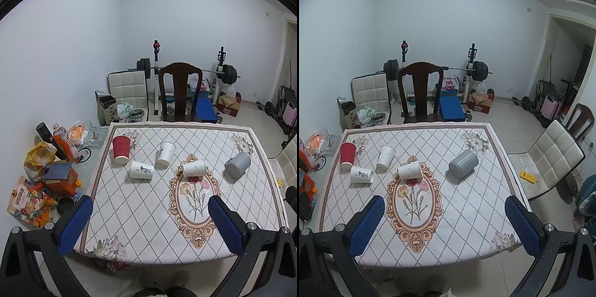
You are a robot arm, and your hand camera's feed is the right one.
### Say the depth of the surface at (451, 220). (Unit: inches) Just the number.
18.0

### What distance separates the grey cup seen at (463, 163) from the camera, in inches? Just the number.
21.4

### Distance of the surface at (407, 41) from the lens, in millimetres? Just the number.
1625

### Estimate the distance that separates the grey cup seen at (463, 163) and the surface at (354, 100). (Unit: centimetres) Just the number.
137.4

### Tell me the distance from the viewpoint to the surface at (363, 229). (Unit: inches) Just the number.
2.7

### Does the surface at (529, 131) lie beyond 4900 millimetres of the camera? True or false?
False

